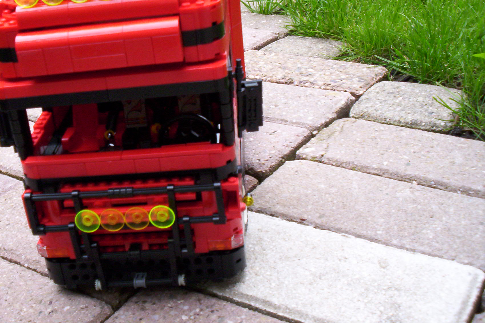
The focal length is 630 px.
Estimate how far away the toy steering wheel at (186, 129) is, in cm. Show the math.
Endpoints: (158, 133), (217, 130)
Real size ≈ 3.8 cm
Size in the image = √((217 − 158)² + (133 − 130)²) = 59 px
Distance from the camera = focal length × real size ÷ size in the image = 630 × 3.8 ÷ 59 = 40.6 cm
